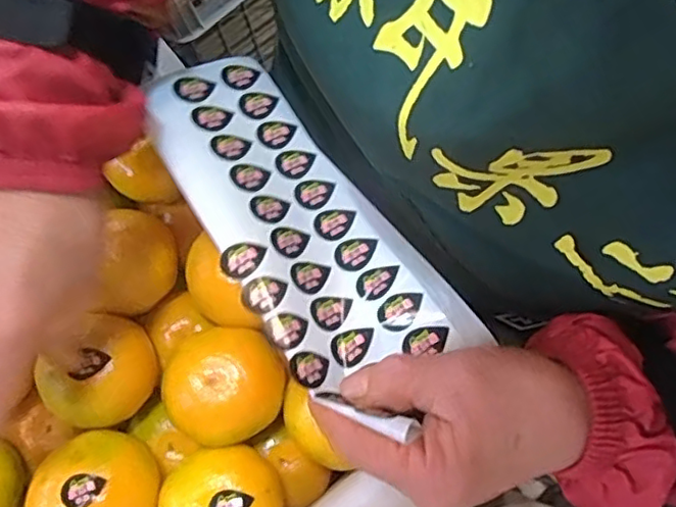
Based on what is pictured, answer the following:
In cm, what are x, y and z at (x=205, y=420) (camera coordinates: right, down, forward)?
(-7.2, 9.2, 34.6)

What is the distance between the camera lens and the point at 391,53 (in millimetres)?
218

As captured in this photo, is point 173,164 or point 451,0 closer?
point 451,0

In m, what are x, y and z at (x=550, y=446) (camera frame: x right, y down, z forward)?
(0.087, 0.079, 0.254)

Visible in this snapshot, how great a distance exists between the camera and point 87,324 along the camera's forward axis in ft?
1.166

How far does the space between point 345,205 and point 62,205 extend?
0.134 metres

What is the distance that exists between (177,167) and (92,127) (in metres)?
0.047

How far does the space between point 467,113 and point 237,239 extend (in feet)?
0.470

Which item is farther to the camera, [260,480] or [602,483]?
[260,480]

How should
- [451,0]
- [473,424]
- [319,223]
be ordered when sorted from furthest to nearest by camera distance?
[319,223] > [473,424] > [451,0]

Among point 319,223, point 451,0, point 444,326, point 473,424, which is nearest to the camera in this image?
point 451,0

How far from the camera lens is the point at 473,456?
9.70 inches

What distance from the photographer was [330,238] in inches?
12.51

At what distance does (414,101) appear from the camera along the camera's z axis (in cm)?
20.7

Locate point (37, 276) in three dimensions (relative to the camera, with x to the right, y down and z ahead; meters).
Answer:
(-0.133, 0.010, 0.281)

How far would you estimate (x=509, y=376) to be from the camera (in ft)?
0.841

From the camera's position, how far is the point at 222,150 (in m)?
0.321

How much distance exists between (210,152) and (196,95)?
0.038 meters

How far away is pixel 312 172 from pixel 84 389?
173 millimetres

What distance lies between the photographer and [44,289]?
0.284m

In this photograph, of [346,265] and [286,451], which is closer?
[346,265]

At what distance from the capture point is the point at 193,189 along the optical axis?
0.309 m

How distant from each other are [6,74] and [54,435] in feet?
0.725
